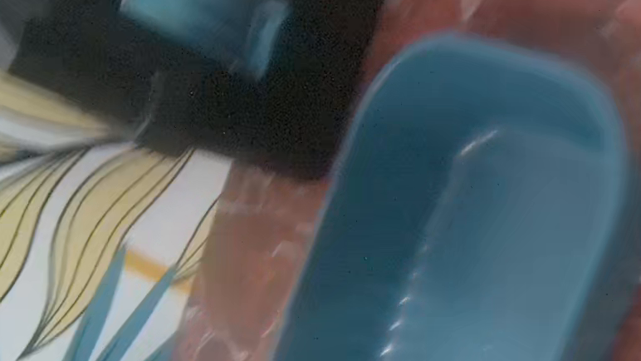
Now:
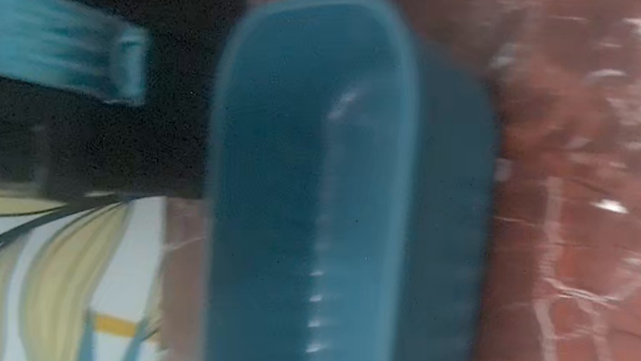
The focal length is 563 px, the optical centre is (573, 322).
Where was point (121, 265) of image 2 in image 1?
[167, 205]
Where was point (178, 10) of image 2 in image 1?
out of view
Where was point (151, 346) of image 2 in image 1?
[176, 295]
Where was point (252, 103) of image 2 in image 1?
[394, 120]
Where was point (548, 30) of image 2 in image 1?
out of view
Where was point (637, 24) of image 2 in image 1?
out of view
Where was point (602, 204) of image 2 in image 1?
out of view
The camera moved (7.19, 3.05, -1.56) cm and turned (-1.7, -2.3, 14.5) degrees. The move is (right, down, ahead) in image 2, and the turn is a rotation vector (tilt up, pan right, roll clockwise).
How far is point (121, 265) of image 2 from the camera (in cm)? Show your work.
In image 1: (167, 205)
Lens distortion: small, but non-square pixels can throw off triangulation
Depth by eye ≈ 54.2 cm
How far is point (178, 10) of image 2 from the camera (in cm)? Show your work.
In image 1: out of view, so can't triangulate
Depth by eye ≈ 37.1 cm
